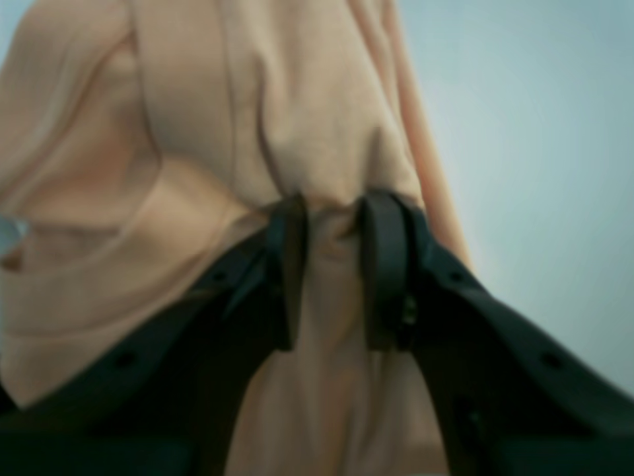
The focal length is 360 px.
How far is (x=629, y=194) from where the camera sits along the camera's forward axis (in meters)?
0.096

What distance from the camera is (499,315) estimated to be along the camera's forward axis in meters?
0.068

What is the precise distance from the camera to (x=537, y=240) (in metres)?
0.109

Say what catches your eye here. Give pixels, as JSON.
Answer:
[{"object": "peach t-shirt", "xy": [197, 133]}]

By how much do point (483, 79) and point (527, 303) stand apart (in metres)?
0.074

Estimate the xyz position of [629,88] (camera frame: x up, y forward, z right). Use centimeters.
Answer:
(4.1, 9.2, 8.6)

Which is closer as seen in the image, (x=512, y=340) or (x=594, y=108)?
(x=512, y=340)

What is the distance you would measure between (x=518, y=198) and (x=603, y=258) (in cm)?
3.1

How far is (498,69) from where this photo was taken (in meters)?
0.105

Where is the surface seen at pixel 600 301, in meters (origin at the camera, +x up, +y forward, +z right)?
(-0.020, 0.106, 0.090)

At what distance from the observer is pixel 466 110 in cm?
11.1

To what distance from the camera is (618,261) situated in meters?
0.101

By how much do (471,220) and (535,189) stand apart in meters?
0.021

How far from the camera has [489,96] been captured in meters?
0.108

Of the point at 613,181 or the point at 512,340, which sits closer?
the point at 512,340

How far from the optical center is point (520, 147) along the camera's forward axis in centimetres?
10.7

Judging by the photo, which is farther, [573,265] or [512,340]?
[573,265]
